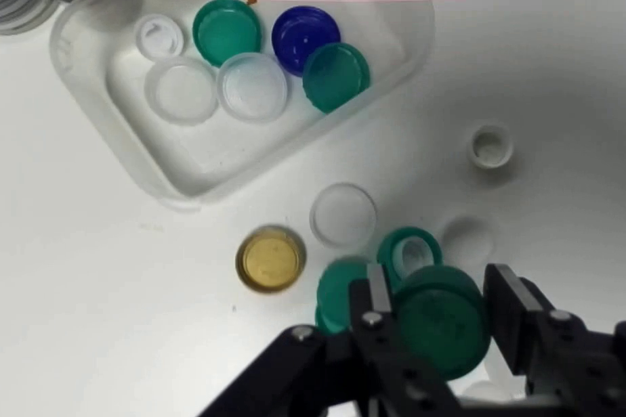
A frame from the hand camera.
Determine the physical width of the small white cap at (490,146).
Answer:
2.8 cm
How far should the jaws open to grab the gold cap at (270,260)?
Answer:
4.2 cm
Find the distance between the small white cap at (490,146) and the green cap at (442,324).
Answer:
17.9 cm
Compare the depth of the gold cap at (270,260) and the green cap at (442,324). Which is farther?
Answer:
the gold cap
